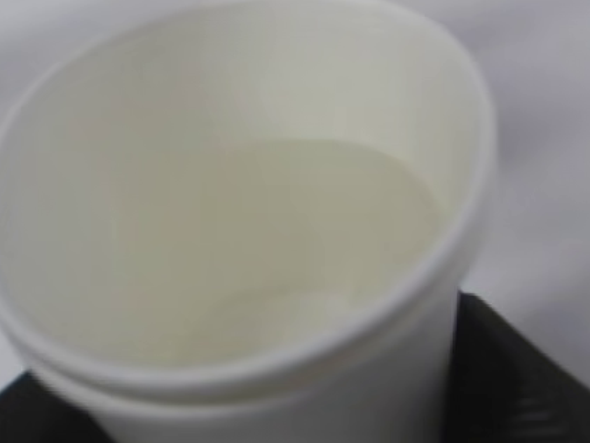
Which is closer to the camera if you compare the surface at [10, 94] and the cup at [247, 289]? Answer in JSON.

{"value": "cup at [247, 289]"}

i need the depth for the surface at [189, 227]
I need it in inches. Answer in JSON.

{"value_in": 5}

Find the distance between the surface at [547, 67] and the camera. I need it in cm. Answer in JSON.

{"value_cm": 30}

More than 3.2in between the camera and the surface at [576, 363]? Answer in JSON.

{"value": true}

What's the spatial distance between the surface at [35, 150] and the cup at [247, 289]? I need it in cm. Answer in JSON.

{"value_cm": 6}

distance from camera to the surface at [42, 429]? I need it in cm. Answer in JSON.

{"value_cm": 8}

